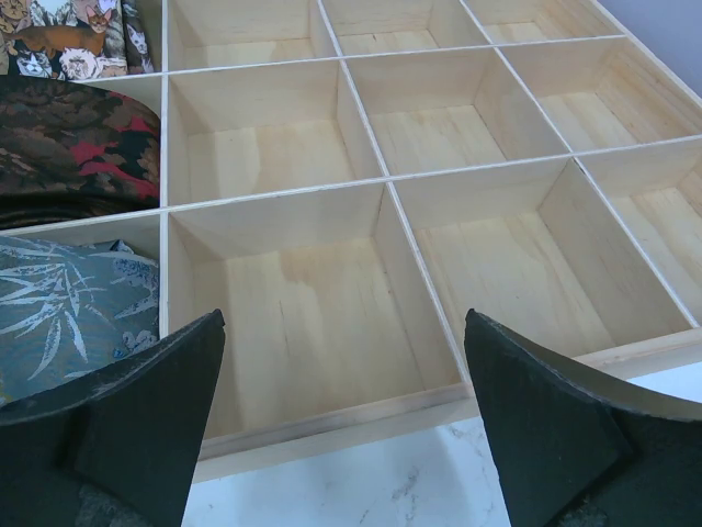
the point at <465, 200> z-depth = 0.24 m.
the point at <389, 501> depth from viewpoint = 0.18 m.
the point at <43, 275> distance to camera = 0.15 m.
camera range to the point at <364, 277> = 0.24 m.
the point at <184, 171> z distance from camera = 0.26 m.
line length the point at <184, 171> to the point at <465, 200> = 0.17 m.
